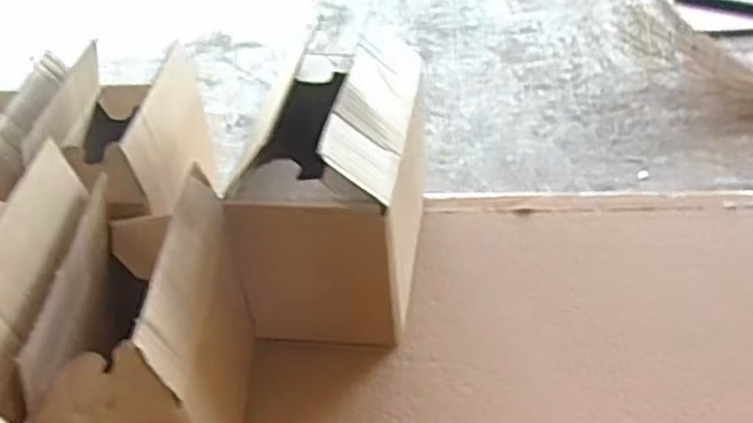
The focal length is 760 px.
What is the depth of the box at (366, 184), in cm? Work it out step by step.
Endpoints: (372, 29), (356, 344)
Real size ~ 28.7 cm
Apparent size = sqrt((372 - 356)**2 + (344 - 29)**2) = 315 px
Depth = focal length * real size / apparent size = 760 * 28.7 / 315 = 69.2 cm
